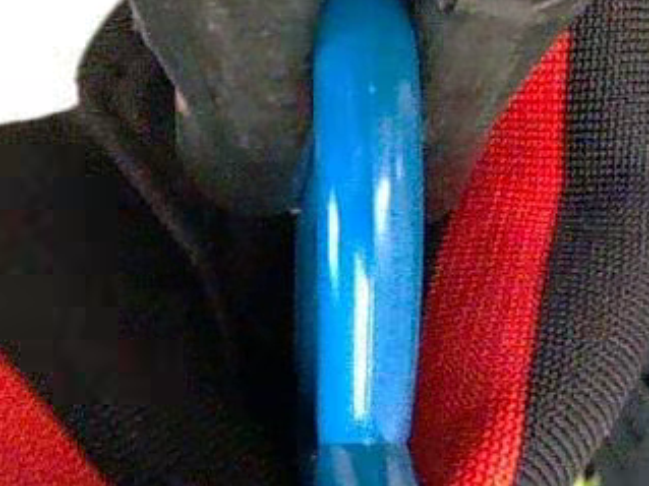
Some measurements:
1. Given the point at (460, 236) and the point at (361, 66), return the one farther from the camera.
(1) the point at (460, 236)
(2) the point at (361, 66)
(1) the point at (460, 236)
2. What is the depth value of the point at (475, 377)?
(1) 4.5 cm
(2) 2.3 cm
(3) 1.2 cm
(4) 8.9 cm
(4) 8.9 cm
3. How much distance separates the camera from the point at (527, 281)?
(1) 3.1 cm
(2) 9.1 cm
(3) 6.4 cm
(4) 4.4 cm
(2) 9.1 cm
4. distance from camera to the point at (416, 92)?
(1) 6.5 cm
(2) 3.5 cm
(3) 1.0 cm
(4) 1.9 cm
(1) 6.5 cm
5. i need the depth for the point at (336, 468)
(1) 7.4 cm
(2) 13.5 cm
(3) 24.5 cm
(1) 7.4 cm
6. Checking: how far is the point at (615, 365) from my camera right now?
(1) 9.3 cm
(2) 13.8 cm
(1) 9.3 cm
